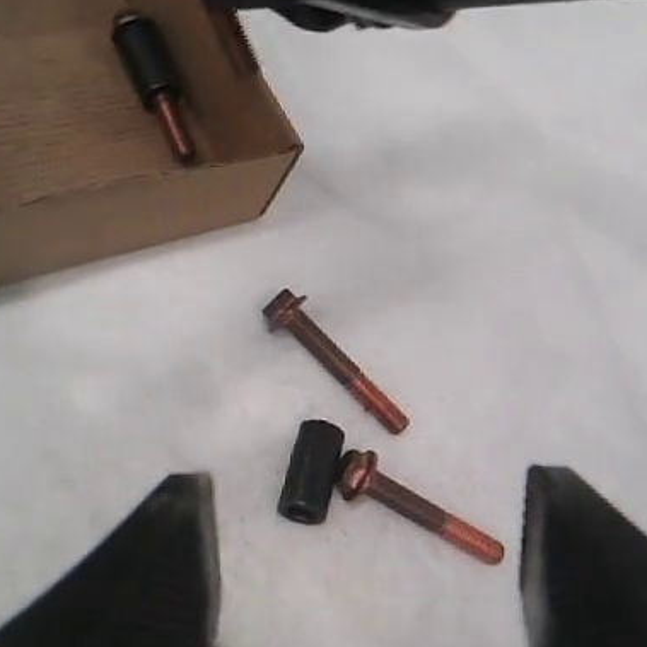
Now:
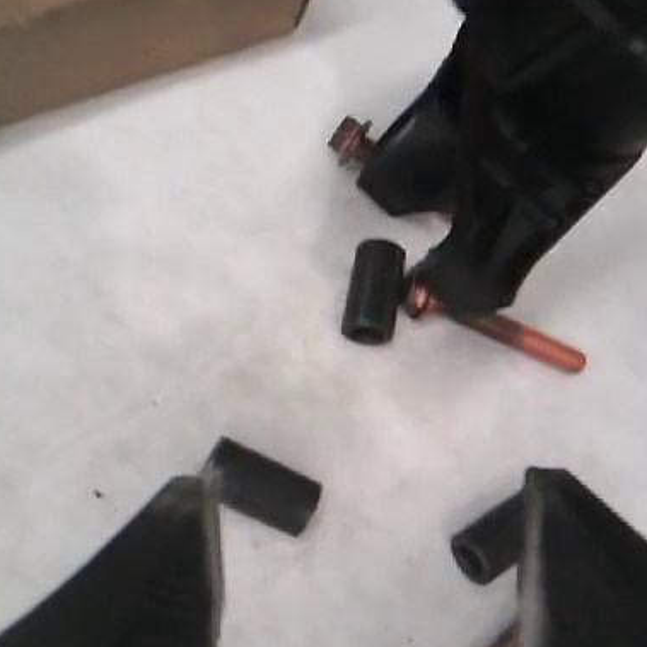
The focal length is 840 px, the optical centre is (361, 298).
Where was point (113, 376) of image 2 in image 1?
[55, 543]
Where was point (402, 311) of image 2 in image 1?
[336, 492]
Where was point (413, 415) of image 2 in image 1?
[339, 597]
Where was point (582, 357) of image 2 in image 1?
[501, 548]
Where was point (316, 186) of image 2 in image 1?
[268, 365]
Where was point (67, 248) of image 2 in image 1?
[27, 412]
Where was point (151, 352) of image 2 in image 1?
[94, 520]
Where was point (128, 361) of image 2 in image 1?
[72, 528]
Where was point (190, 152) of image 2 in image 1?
[154, 326]
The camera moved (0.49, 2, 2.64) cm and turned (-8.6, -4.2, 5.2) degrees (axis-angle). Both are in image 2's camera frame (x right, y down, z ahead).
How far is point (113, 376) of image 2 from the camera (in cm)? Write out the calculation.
Match in image 1: (55, 543)
Lens distortion: small
Without the rotation = (55, 543) rotated by (8.6, 4.2, -5.2) degrees = (148, 429)
Shift in y = 429 - 376 = 53 px
Pixels from centre = 429 - 298 = 131 px
Depth = (focal length × move down - pixels from centre × move ahead) / shift = (840 × 2 - 131 × 2.64) / 53 = (1680 - 345.84) / 53 = 1334.16 / 53 = 25.2 cm
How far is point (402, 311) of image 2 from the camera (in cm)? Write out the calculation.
Match in image 1: (336, 492)
Lens distortion: small
Without the rotation = (336, 492) rotated by (8.6, 4.2, -5.2) degrees = (409, 362)
Shift in y = 362 - 311 = 51 px
Pixels from centre = 362 - 298 = 64 px
Depth = (focal length × move down - pixels from centre × move ahead) / shift = (840 × 2 - 64 × 2.64) / 51 = (1680 - 168.96) / 51 = 1511.04 / 51 = 29.6 cm
